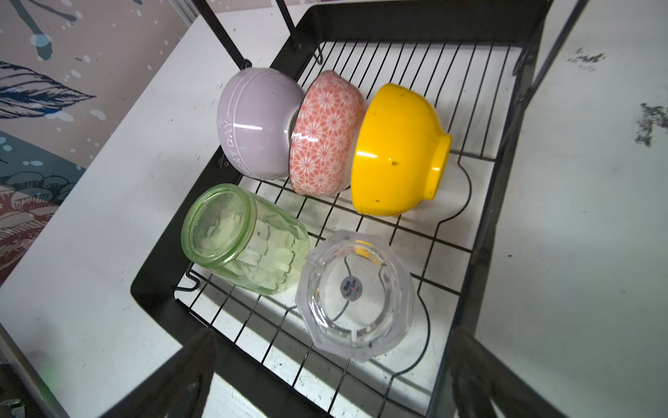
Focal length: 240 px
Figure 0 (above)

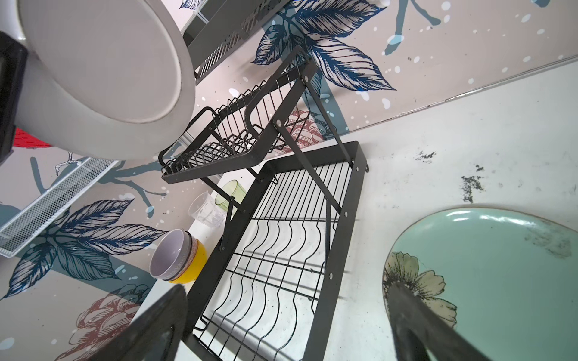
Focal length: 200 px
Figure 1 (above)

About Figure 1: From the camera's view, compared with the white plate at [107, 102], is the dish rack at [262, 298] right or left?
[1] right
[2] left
1
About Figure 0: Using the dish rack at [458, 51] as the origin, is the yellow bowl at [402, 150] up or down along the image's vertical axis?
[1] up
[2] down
2
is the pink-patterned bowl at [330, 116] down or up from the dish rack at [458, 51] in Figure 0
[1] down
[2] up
1
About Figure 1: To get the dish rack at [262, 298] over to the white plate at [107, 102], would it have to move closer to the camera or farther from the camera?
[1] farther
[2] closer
2
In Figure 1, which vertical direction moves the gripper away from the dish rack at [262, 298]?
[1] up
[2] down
1
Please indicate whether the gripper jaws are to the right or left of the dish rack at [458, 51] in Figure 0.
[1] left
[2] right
1
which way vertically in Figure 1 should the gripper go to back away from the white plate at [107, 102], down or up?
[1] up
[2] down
2
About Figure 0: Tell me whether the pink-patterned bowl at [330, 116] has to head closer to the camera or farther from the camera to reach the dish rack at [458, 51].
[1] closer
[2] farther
2
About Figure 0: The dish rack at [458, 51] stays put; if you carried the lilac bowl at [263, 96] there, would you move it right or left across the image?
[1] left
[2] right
2
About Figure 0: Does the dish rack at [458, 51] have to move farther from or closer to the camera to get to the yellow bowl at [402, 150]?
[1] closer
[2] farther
1
